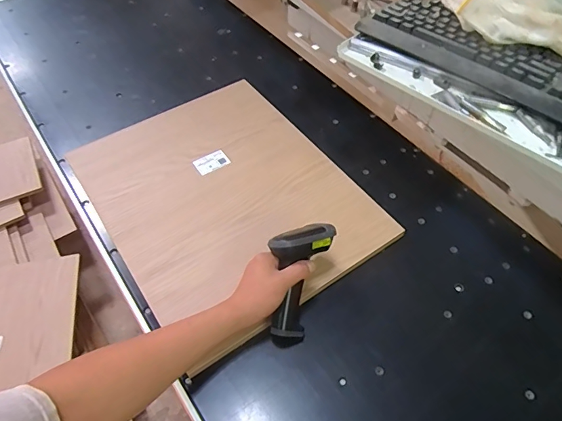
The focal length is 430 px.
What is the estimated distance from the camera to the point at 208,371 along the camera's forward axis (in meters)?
0.594

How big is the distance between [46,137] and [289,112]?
517mm

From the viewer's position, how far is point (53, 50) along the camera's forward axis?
1.122 metres

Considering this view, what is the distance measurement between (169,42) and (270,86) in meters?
0.307

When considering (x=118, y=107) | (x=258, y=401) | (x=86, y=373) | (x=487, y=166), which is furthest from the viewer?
(x=487, y=166)

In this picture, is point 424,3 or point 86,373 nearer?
point 86,373

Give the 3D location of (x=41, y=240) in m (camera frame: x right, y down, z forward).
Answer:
(-0.915, 0.115, 1.626)

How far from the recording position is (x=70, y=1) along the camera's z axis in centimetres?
131.2

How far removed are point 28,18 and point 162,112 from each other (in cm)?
70.8

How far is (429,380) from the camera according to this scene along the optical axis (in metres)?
0.583

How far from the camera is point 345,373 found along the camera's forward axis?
1.945 ft

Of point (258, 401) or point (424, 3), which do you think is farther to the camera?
point (424, 3)

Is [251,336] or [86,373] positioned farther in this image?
[251,336]

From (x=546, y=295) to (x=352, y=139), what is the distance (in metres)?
0.444

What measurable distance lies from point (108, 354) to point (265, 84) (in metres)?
0.708

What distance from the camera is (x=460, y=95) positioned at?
2.022 ft

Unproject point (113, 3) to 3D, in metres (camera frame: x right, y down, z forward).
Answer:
(-0.498, -0.616, 1.268)

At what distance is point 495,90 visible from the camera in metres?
0.593

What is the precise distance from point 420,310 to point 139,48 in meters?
0.923

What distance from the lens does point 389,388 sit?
1.900ft

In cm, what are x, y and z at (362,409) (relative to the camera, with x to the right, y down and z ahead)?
(10.8, 26.4, 56.5)

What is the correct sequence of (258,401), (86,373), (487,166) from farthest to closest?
(487,166)
(258,401)
(86,373)

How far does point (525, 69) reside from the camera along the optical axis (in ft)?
1.961
